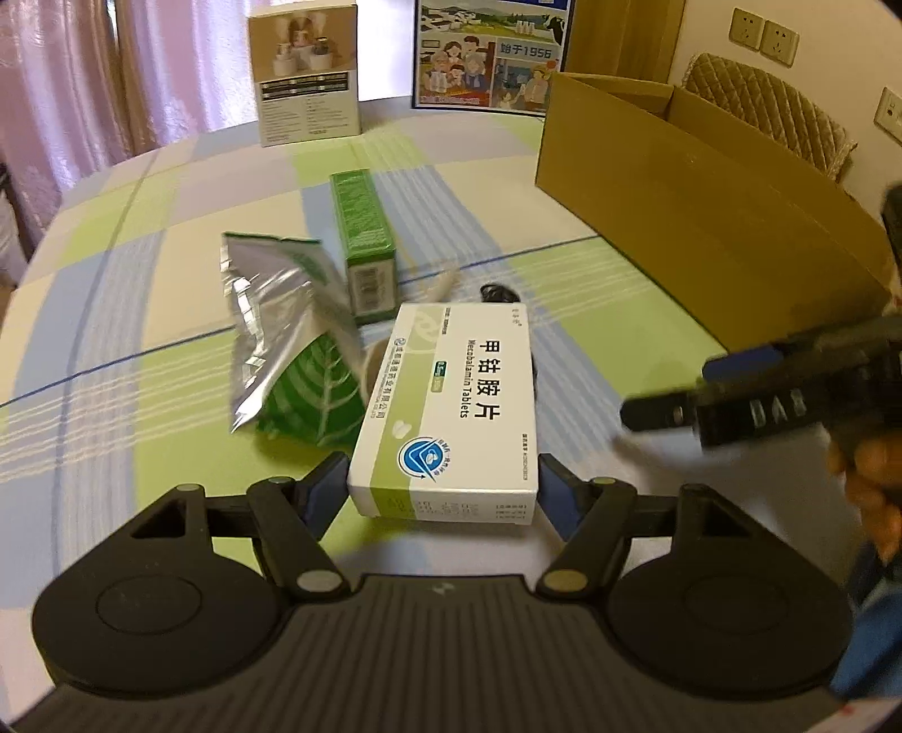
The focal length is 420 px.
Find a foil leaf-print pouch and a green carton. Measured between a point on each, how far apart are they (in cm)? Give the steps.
Foil leaf-print pouch: at (270, 315), depth ≈ 22.4 cm
Green carton: at (363, 225), depth ≈ 25.3 cm
Difference in the image plane ≈ 7.6 cm
Depth difference = 25.3 - 22.4 = 2.9 cm
Straight-line distance = sqrt(difference in the image plane^2 + depth difference^2) = sqrt(7.6^2 + 2.9^2) = 8.1 cm
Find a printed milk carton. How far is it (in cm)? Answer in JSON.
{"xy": [490, 51], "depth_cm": 48.6}
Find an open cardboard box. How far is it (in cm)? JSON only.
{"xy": [704, 225], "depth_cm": 25.3}
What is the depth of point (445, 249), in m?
0.332
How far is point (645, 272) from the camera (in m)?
0.329
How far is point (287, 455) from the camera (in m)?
0.211
